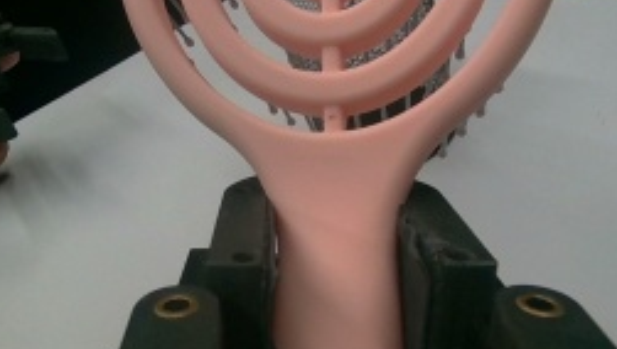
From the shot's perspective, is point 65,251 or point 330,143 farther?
point 65,251

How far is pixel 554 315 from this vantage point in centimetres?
6.7

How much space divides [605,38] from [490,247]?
7.33 inches

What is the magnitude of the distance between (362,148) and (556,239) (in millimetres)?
184

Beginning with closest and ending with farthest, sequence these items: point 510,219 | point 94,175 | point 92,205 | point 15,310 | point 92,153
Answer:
point 510,219 → point 15,310 → point 92,205 → point 94,175 → point 92,153

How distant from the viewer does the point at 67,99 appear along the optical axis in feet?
1.837

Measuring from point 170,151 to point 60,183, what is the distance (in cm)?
9.8

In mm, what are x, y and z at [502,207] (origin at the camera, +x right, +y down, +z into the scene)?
(91, 16, 254)

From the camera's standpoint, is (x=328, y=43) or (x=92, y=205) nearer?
(x=328, y=43)

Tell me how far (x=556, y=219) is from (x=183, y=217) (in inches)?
8.15

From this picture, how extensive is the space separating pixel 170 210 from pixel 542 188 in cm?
21.5

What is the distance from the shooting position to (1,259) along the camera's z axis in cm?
35.5

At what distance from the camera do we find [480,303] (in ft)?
0.230

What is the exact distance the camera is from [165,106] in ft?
1.537

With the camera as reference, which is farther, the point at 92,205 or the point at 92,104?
the point at 92,104

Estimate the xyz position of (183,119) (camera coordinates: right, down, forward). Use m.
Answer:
(-0.103, -0.045, 0.436)

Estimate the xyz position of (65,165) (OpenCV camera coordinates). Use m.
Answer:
(-0.204, -0.007, 0.437)

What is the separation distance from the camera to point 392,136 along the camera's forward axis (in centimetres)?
7.8

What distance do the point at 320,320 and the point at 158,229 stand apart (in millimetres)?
268

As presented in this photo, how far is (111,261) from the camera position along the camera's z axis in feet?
1.033

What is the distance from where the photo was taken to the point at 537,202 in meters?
0.250

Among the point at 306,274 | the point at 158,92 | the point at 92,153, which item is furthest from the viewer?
the point at 158,92

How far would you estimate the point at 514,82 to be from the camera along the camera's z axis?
0.332 meters
